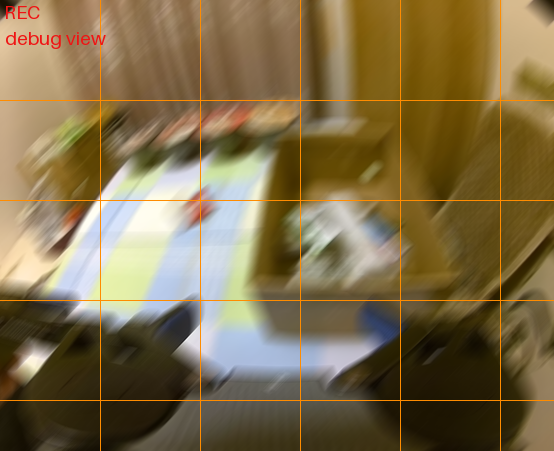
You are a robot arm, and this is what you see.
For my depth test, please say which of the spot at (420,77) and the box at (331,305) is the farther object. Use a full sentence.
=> Given the spot at (420,77) and the box at (331,305), the farther one from the lens is the spot at (420,77).
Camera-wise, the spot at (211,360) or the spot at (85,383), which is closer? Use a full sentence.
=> Checking the spot at (211,360) against the spot at (85,383), the one with less depth is the spot at (85,383).
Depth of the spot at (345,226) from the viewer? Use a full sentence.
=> In camera coordinates, the spot at (345,226) has a depth of 29.7 cm.
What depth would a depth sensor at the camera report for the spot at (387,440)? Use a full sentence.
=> Along the camera's viewing axis, the spot at (387,440) is 3.6 cm out.
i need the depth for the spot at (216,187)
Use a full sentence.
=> Relative to the camera, the spot at (216,187) sits at a depth of 56.0 cm.
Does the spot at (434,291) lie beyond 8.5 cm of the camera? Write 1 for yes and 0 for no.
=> 1
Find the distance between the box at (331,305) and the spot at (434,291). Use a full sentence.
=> Going straight from the box at (331,305) to the spot at (434,291) covers 10.3 cm.
